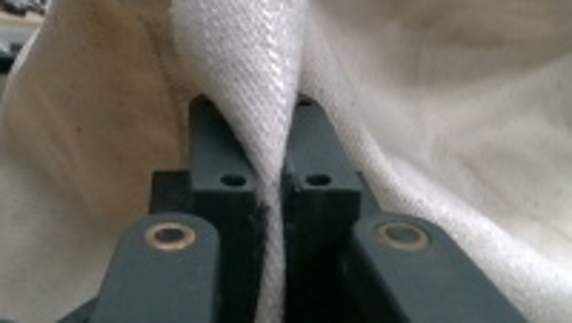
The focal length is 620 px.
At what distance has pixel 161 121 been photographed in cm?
13.6

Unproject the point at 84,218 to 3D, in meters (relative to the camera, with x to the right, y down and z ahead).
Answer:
(-0.046, 0.013, 0.139)

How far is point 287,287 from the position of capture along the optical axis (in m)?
0.088

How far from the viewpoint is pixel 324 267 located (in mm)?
87

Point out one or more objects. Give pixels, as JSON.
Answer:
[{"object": "fabric", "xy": [381, 1]}]

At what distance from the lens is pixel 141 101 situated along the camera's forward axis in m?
0.134

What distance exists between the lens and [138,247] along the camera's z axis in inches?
2.75

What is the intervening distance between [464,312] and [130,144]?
0.090m

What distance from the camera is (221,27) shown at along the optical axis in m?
0.092

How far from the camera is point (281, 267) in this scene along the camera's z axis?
8.6 centimetres

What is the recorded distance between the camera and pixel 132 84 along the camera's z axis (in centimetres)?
13.2

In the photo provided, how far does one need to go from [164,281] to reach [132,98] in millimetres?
76

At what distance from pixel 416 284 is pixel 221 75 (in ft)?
0.135

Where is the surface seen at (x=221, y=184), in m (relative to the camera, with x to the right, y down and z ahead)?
(-0.009, 0.003, 0.082)
